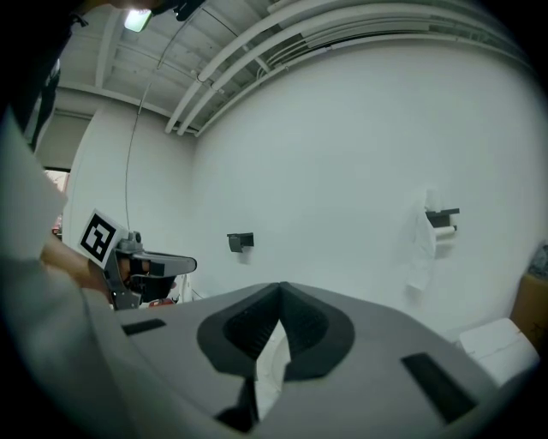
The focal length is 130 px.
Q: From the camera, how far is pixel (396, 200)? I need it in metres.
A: 0.462 m.
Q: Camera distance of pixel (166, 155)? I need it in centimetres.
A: 133.3 cm.
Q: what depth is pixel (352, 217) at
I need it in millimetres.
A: 576 mm.
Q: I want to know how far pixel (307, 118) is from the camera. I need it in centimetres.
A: 70.8 cm.
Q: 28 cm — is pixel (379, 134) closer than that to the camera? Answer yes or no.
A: No.
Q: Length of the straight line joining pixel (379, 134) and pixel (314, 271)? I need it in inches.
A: 31.9 in.
